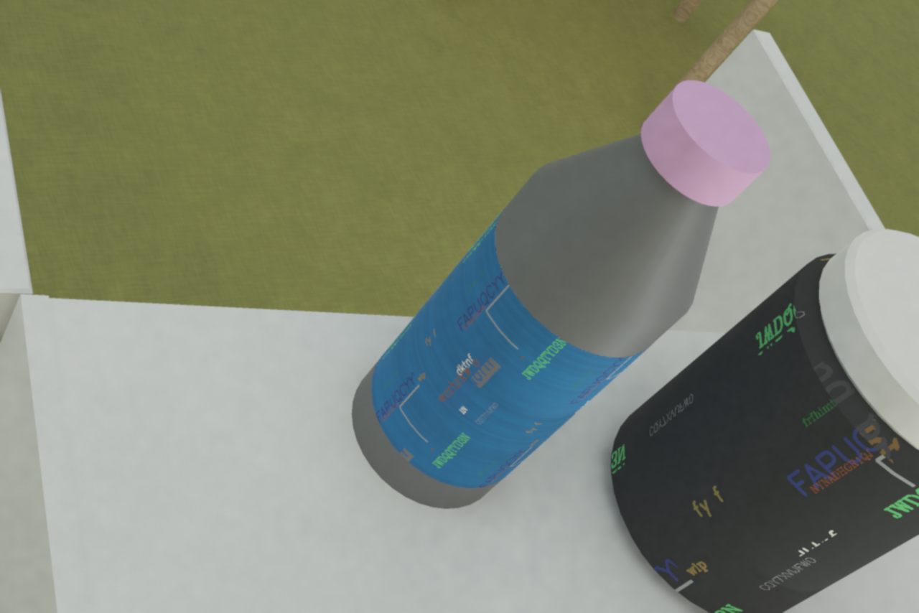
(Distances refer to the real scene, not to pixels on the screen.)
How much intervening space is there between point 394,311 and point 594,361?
1.02 meters

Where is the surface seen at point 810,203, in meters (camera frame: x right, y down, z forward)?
(0.197, -0.058, 0.663)

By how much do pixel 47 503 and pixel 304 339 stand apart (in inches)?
4.14

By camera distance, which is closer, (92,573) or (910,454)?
(92,573)

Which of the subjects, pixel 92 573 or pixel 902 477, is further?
pixel 902 477

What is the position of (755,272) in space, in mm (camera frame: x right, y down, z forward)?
(174, -20, 695)

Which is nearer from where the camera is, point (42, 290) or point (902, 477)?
point (902, 477)

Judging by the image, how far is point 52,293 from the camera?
44.30 inches

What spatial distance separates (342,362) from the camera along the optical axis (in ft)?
1.30

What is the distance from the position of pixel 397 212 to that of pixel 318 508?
1.09 m

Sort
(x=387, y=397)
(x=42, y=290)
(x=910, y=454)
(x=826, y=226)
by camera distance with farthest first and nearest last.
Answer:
(x=42, y=290), (x=826, y=226), (x=387, y=397), (x=910, y=454)

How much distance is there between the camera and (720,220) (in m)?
0.72

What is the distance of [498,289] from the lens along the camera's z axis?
0.32m

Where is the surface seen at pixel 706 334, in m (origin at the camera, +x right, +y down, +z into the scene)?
(0.105, 0.012, 0.504)

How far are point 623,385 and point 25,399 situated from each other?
224 millimetres

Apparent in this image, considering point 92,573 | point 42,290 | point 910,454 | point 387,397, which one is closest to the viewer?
point 92,573

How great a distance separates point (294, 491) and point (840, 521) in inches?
6.51

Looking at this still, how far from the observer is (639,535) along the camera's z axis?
1.326 ft

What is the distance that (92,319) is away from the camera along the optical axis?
1.169ft

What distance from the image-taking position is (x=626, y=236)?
0.30 meters

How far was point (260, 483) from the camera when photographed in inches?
13.89

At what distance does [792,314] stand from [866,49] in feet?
7.41

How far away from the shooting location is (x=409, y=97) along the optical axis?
157.5 centimetres
